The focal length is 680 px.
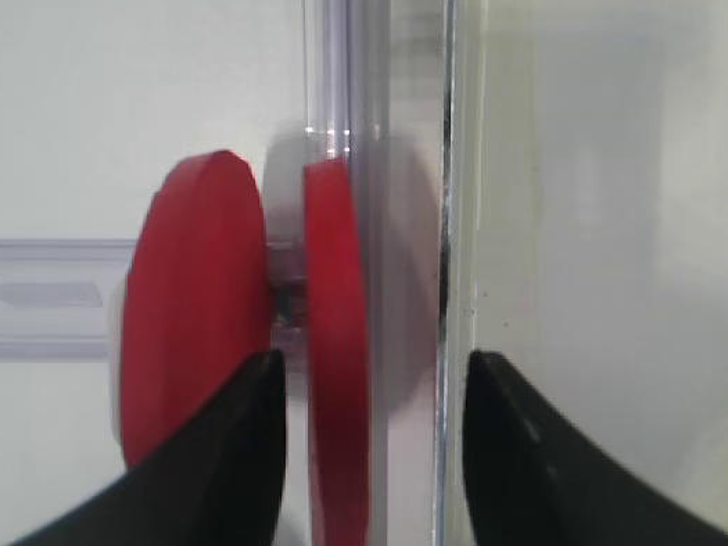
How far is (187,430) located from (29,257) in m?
0.13

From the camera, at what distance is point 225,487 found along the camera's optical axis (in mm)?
81

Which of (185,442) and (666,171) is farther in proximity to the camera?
(666,171)

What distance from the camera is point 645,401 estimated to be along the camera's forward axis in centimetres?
19.3

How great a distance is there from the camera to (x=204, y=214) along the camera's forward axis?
12.0 cm

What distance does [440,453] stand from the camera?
19.9 centimetres

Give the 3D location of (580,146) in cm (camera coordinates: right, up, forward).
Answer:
(5.7, 3.3, 17.7)

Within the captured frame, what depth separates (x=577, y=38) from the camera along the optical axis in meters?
0.17

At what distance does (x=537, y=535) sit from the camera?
0.08m

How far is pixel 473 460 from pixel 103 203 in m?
0.13

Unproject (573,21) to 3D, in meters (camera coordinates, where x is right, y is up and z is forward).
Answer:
(0.054, 0.064, 0.170)

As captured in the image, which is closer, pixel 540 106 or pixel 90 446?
pixel 540 106

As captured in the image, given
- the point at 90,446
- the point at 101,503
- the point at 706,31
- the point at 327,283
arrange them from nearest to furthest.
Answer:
1. the point at 101,503
2. the point at 327,283
3. the point at 706,31
4. the point at 90,446

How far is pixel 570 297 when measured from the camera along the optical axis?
187mm

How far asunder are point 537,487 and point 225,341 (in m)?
0.08

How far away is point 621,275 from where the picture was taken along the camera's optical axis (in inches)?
7.27

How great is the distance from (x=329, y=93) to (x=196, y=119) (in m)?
0.04

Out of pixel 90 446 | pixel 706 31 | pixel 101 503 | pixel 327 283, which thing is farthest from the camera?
pixel 90 446

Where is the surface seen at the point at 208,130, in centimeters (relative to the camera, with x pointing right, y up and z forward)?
(-4.2, 3.9, 18.3)

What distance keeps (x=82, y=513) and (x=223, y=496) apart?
1.5 centimetres

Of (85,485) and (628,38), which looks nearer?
(628,38)

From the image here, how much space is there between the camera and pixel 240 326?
0.15 metres

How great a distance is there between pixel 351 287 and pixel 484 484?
0.04 metres
